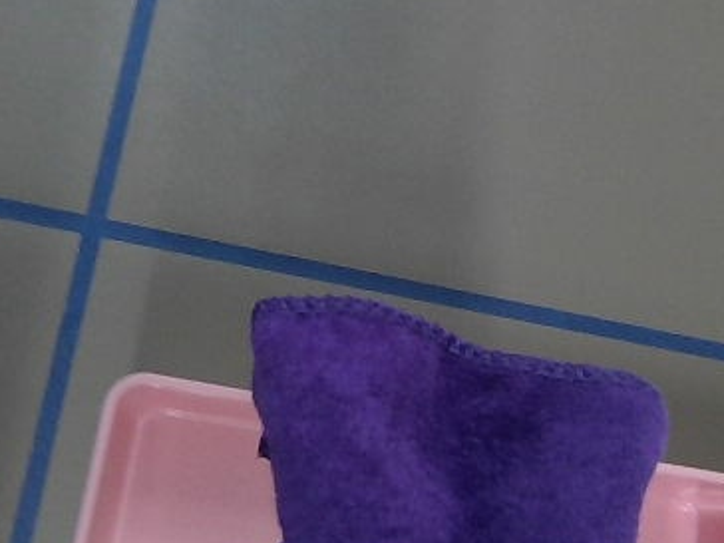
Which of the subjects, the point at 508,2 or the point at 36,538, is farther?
the point at 508,2

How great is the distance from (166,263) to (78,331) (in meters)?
0.055

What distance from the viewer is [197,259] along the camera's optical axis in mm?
470

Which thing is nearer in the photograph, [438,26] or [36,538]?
[36,538]

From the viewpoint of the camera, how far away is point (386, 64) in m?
0.509

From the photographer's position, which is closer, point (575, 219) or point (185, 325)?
point (185, 325)

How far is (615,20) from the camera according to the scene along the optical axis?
0.541m

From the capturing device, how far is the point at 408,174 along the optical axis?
500 mm

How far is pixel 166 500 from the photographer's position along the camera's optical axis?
44.2cm

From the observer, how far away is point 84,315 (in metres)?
0.454

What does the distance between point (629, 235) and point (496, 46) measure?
5.11 inches

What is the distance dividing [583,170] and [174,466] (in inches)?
10.83

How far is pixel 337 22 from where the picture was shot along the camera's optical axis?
19.98 inches

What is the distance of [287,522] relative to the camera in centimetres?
15.3

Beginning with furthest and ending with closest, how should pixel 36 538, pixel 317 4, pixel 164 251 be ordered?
pixel 317 4 → pixel 164 251 → pixel 36 538

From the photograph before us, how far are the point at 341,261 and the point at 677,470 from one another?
195 millimetres

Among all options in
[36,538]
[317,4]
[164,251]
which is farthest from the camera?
[317,4]

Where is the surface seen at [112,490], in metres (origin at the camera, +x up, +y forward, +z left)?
(-0.095, 0.395, 0.108)

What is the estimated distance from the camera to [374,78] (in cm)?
50.6

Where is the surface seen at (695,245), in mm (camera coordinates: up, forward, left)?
(15, 526, -189)

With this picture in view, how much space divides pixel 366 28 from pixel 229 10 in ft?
0.246

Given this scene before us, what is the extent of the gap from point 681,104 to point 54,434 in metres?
0.390

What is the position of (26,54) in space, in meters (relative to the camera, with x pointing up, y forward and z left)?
(0.110, 0.471, 0.170)
